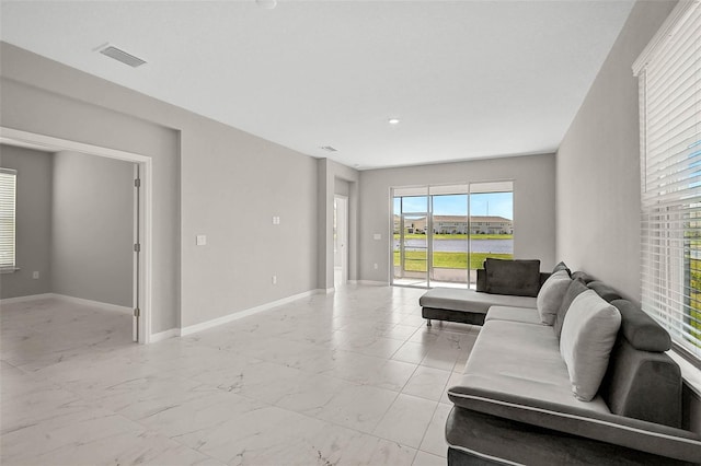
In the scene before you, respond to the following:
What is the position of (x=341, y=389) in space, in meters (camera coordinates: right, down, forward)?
(-0.08, 1.33, 2.79)

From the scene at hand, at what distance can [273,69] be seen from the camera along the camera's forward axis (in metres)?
3.19

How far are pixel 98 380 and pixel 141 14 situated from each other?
307 centimetres

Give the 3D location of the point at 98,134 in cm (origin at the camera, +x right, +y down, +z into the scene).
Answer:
(-267, -105, 350)

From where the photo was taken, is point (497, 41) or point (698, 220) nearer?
point (698, 220)

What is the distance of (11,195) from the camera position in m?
6.17

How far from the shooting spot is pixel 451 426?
5.35ft

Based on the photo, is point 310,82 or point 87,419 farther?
point 310,82

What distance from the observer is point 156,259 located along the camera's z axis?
160 inches

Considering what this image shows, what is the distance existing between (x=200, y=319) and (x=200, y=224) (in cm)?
130

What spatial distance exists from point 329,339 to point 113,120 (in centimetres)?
351

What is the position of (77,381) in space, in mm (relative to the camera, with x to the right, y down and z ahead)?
(-2453, 1332, 2965)

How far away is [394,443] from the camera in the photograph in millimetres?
2084

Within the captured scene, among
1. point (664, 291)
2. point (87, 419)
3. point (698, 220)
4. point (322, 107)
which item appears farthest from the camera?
point (322, 107)

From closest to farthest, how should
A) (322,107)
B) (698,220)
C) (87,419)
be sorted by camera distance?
(698,220) < (87,419) < (322,107)

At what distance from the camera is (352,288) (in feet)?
25.6

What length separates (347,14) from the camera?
2373 mm

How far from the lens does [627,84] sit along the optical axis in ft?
7.85

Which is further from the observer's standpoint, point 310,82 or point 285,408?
point 310,82

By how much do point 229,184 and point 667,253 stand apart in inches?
189

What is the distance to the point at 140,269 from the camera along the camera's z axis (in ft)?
13.2

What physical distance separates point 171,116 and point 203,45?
165 centimetres

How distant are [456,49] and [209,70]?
7.57 ft
